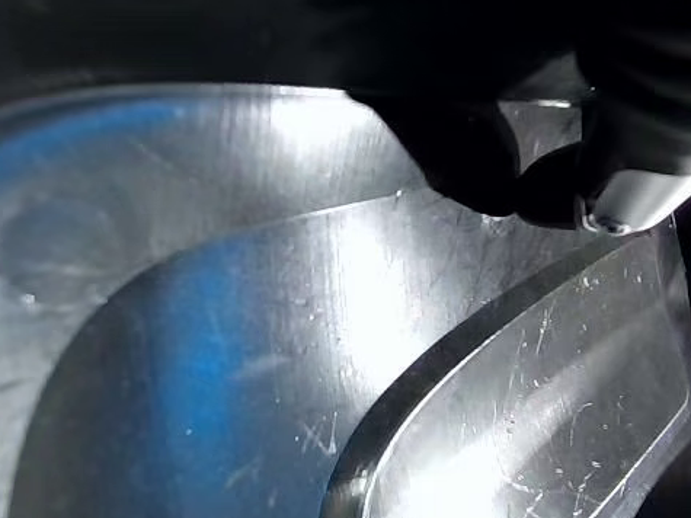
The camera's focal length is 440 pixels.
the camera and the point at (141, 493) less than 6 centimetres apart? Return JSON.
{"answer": false}

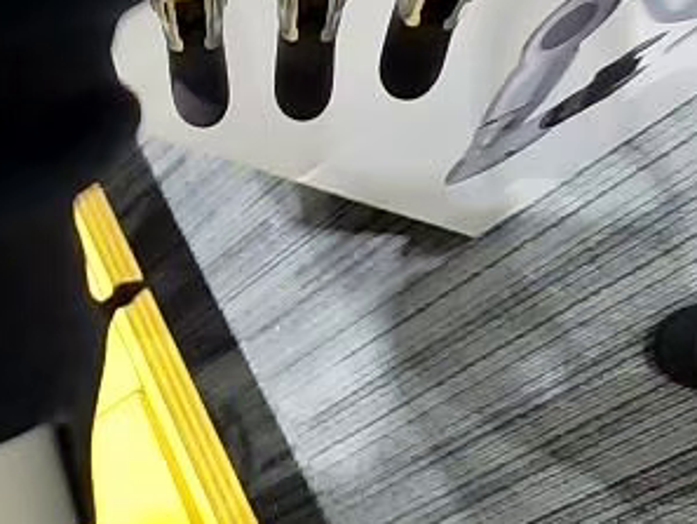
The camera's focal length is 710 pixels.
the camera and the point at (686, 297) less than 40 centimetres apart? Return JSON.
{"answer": false}

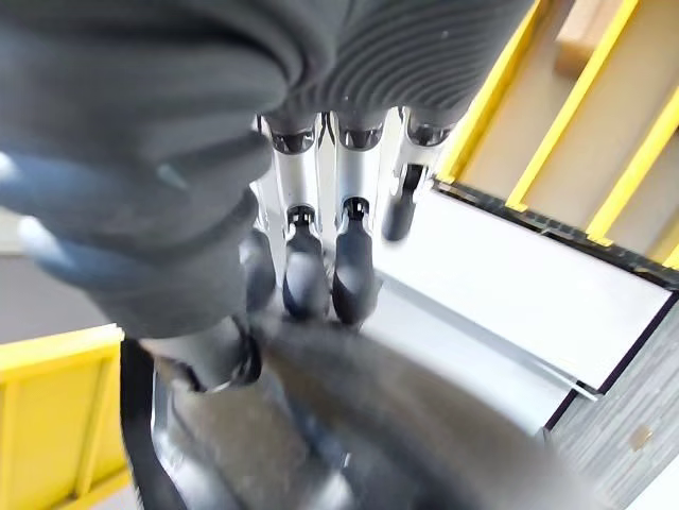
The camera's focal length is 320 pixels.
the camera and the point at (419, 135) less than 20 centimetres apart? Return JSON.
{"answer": true}

